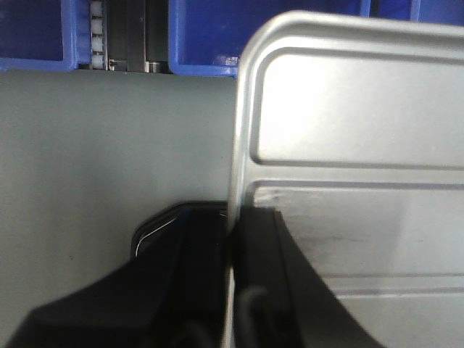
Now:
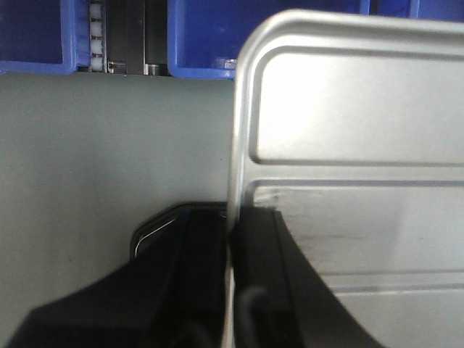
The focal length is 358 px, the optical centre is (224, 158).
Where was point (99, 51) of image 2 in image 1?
[100, 49]
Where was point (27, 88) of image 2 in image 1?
[26, 87]
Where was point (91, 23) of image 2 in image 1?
[92, 21]
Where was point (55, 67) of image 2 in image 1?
[56, 65]
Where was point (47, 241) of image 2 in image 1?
[47, 240]
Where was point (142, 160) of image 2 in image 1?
[143, 159]
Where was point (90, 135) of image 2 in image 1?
[90, 133]
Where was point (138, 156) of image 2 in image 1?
[138, 154]
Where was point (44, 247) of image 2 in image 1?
[44, 246]
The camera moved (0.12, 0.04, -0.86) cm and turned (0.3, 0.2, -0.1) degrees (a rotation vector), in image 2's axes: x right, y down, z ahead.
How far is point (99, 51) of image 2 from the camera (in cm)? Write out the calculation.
Same point in image 1: (100, 49)
Lens distortion: small
Without the rotation = (100, 49) rotated by (-0.3, -0.2, 0.1) degrees = (99, 51)
Disparity in x = 99 - 99 = 0 px, too small to triangulate
Depth by eye: about 73.8 cm
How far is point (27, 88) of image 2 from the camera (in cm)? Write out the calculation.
Same point in image 1: (26, 87)
Lens distortion: small
Without the rotation = (26, 87) rotated by (-0.3, -0.2, 0.1) degrees = (25, 88)
Disparity in x = 25 - 27 = -2 px, too small to triangulate
Depth by eye: about 98.2 cm
